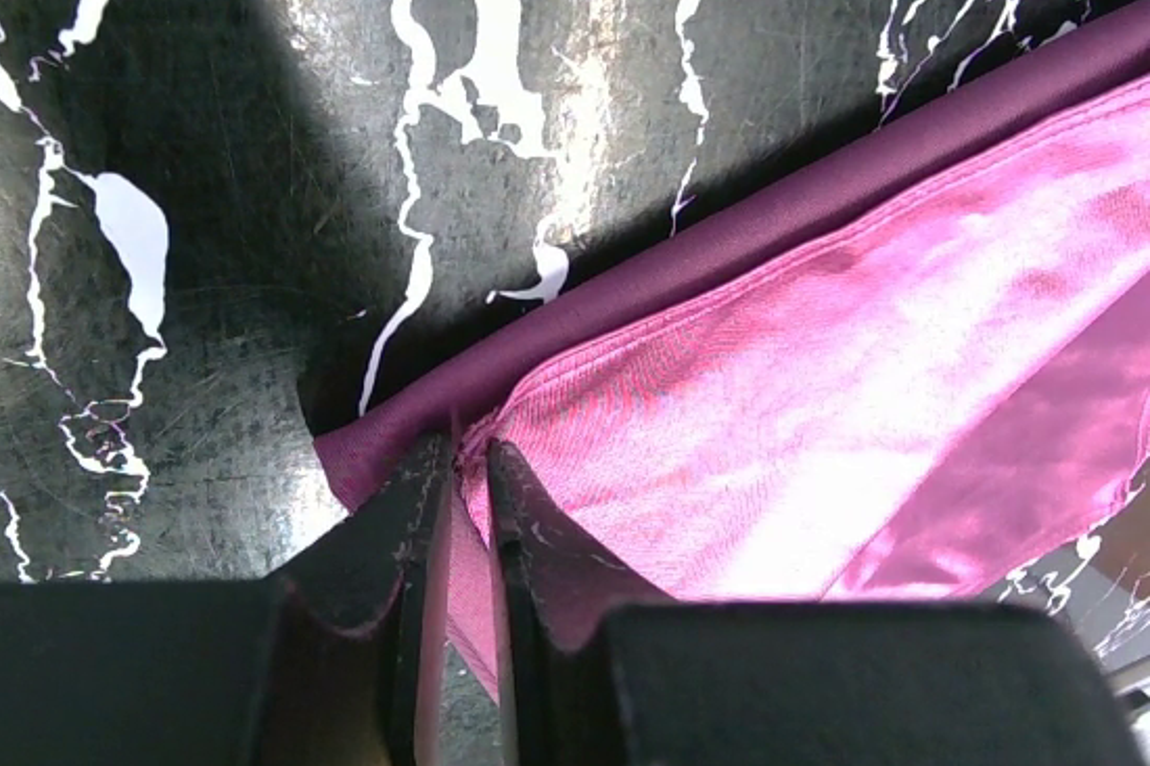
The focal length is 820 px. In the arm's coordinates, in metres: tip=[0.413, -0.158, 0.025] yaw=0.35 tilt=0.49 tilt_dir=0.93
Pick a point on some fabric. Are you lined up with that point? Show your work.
Fabric: at (770, 404)
Where the gripper would land: (472, 452)
Offset right in the picture ≈ 0.080 m
Offset up in the picture ≈ -0.018 m (measured parallel to the ground, though from here the point appears above the landing spot)
Picture right, in the arm's axes = (cos(yaw), sin(yaw)) = (cos(0.35), sin(0.35)) = (0.939, 0.343)
Picture up, in the arm's axes = (-sin(yaw), cos(yaw)) = (-0.343, 0.939)
Move = offset right × picture right + offset up × picture up = 0.080 × (0.939, 0.343) + (-0.018) × (-0.343, 0.939) = (0.081, 0.011) m
New position = tip + move = (0.413, -0.158) + (0.081, 0.011) = (0.494, -0.147) m
Length of the move = √(0.081² + 0.011²) = 0.082 m
Lined up (within 0.02 m)? 0.082 ≥ 0.02, so no
